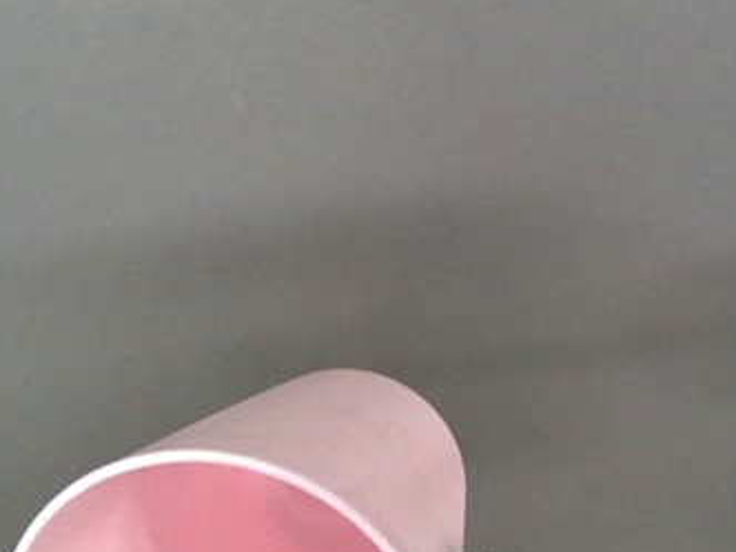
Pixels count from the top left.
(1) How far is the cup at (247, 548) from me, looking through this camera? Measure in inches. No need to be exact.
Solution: 8
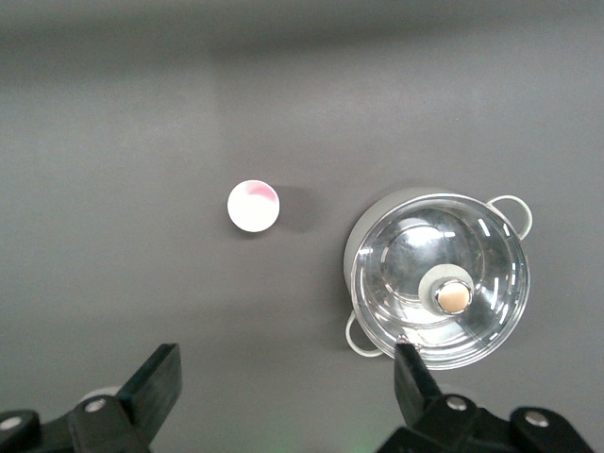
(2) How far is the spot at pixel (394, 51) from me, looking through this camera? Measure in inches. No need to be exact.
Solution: 23
